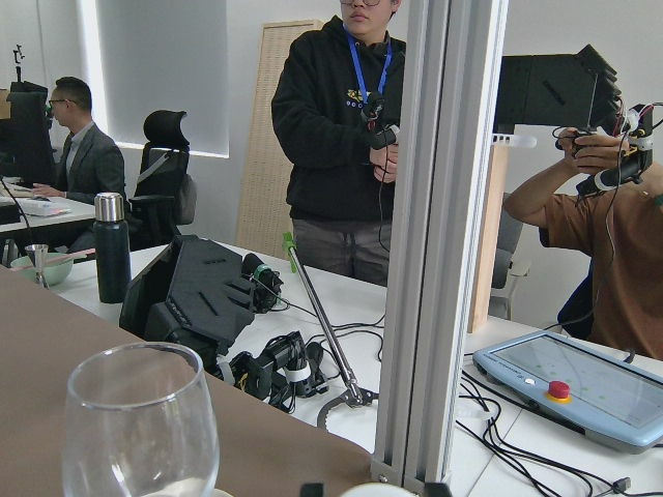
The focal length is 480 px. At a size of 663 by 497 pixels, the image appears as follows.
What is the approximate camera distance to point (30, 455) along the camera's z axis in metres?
0.459

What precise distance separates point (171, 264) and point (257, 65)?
7.644 feet

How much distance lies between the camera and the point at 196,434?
0.760ft

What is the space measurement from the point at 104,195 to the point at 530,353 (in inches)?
36.11

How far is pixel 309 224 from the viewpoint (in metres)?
1.451

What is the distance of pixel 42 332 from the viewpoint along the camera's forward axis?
703 millimetres

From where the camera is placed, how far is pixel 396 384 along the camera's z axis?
15.91 inches

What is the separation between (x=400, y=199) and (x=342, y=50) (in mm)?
1090

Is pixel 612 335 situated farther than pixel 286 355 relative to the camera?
Yes

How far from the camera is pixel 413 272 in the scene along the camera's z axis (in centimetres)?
37.1

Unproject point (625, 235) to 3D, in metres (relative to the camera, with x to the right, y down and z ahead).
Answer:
(0.760, -0.030, 1.243)

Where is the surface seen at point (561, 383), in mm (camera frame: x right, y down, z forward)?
(348, 208, 727)

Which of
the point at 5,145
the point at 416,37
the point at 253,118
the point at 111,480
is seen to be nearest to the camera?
the point at 111,480

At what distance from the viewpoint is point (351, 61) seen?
1.328 m

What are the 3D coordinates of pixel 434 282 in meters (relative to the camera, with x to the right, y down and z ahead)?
(0.077, 0.027, 0.363)

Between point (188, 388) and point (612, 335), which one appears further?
point (612, 335)

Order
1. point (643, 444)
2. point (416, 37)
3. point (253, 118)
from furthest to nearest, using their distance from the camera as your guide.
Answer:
point (253, 118) → point (643, 444) → point (416, 37)

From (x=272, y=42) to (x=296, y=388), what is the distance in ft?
8.065

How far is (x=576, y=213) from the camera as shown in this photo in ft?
4.453

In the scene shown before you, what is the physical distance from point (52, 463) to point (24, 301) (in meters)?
0.457

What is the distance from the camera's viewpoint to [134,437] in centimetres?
21.3

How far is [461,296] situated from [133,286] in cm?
60.5

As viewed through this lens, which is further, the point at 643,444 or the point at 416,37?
the point at 643,444
